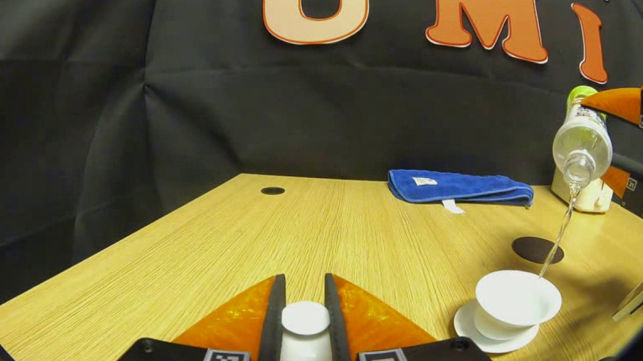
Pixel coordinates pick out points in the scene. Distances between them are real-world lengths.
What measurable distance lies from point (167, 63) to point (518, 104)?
97.6cm

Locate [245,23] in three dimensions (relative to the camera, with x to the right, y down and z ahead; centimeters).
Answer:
(-19.7, -47.8, 58.3)

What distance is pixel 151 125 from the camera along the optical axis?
63.0cm

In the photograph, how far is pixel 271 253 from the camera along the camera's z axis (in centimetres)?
36.9

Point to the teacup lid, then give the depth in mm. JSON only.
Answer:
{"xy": [306, 338], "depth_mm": 97}

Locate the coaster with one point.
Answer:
[537,249]

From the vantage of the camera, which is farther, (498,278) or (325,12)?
(325,12)

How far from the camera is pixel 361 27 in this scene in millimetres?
568

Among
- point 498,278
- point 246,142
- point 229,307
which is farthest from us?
point 246,142

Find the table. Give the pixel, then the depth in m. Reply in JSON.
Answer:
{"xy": [234, 246], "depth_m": 0.377}

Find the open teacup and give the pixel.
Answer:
(516, 298)

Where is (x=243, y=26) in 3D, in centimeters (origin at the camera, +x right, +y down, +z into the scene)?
(-20.2, -46.8, 58.7)

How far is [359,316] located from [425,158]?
0.656 meters

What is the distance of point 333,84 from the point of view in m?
0.636

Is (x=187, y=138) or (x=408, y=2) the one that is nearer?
(x=408, y=2)

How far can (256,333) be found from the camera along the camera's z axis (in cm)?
8.9

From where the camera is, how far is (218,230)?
1.392 ft

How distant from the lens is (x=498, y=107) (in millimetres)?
593

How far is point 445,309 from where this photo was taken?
242mm

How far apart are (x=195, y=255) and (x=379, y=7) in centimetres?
72.3

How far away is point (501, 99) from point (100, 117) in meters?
1.009
